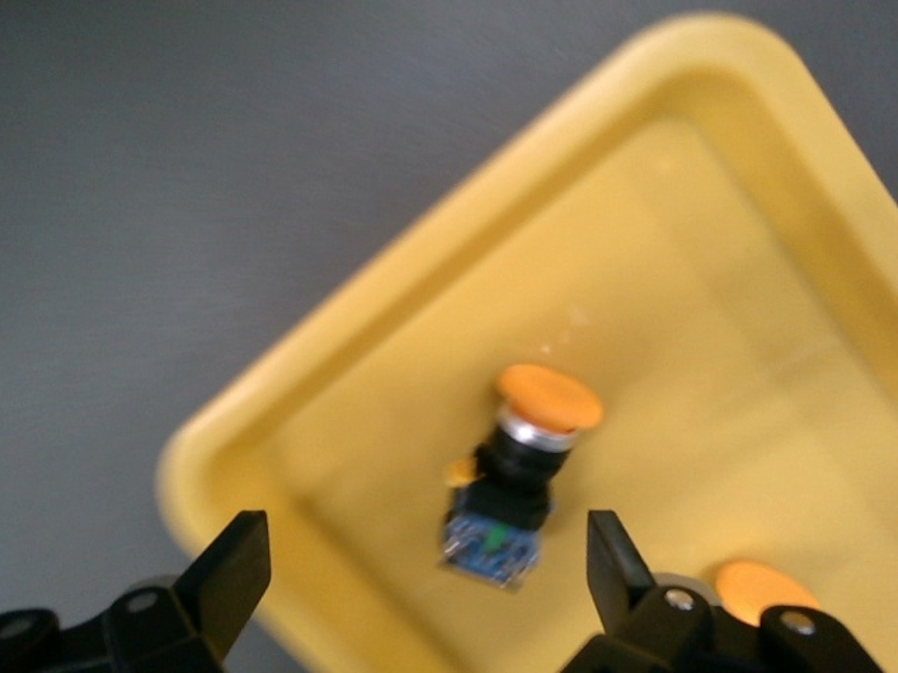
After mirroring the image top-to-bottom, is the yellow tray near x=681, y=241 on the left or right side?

right

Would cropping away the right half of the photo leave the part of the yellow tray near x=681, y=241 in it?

no

